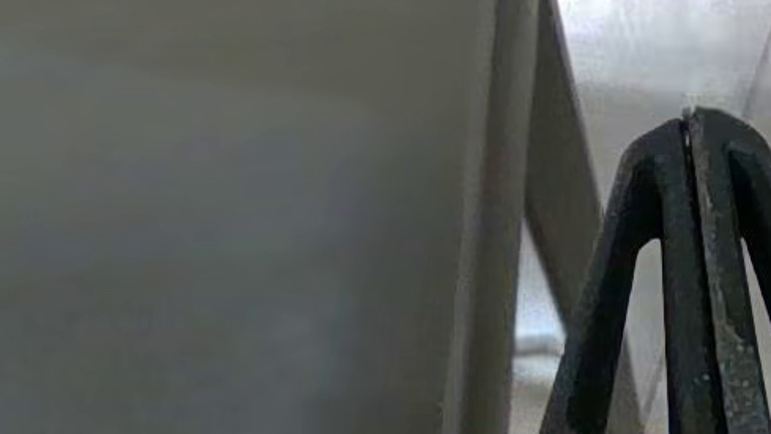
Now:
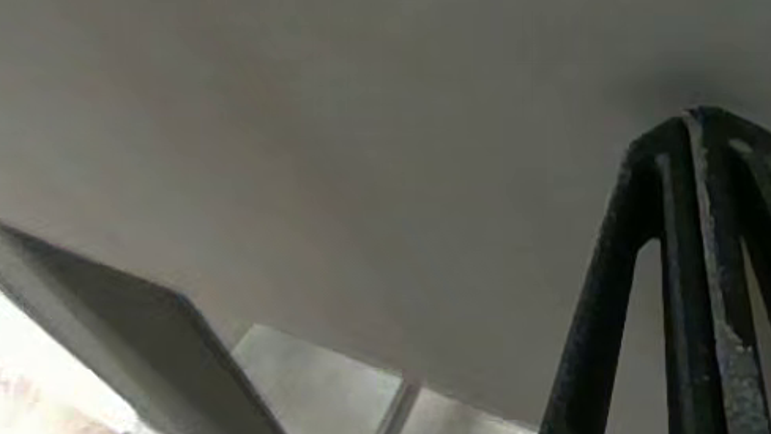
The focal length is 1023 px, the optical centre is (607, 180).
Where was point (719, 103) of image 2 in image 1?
moved
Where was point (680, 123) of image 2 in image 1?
on the gripper
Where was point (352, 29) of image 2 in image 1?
out of view
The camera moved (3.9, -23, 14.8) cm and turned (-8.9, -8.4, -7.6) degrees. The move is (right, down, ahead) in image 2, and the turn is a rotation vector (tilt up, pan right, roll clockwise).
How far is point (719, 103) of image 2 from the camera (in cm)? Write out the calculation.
In image 1: it moved, so can't triangulate
Estimated depth ~ 12.7 cm
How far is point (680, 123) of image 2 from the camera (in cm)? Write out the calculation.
In image 1: it moves with the camera, so can't triangulate
Estimated depth ~ 12.9 cm
